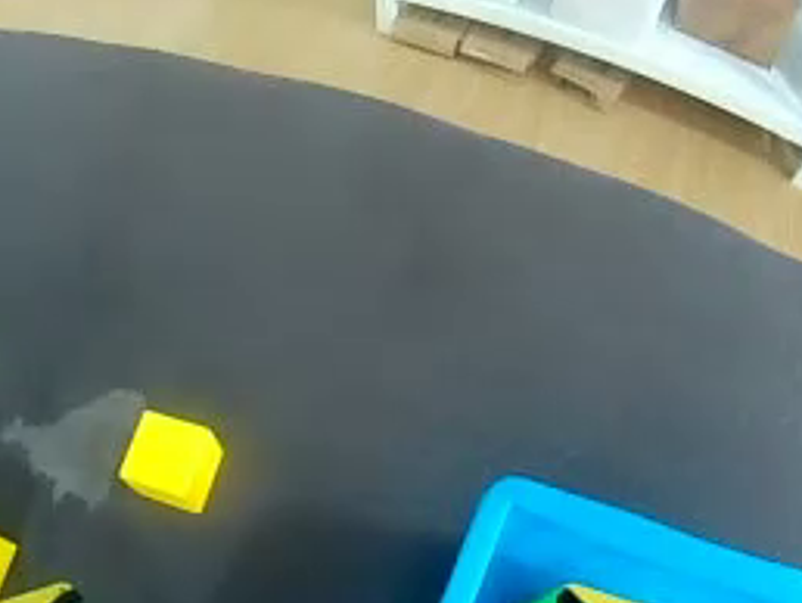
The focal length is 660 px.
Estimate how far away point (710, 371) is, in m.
0.286
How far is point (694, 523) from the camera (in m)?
0.255
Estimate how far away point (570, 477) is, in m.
0.269
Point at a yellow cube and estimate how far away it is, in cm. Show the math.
Position in the image: (172, 464)
Edge pixels: (128, 445), (213, 475)
Apparent size = sqrt((213 - 128)**2 + (475 - 445)**2) = 90 px
True size ~ 3.7 cm
Distance from the camera = focal length * true size / apparent size = 660 * 3.7 / 90 = 27.1 cm
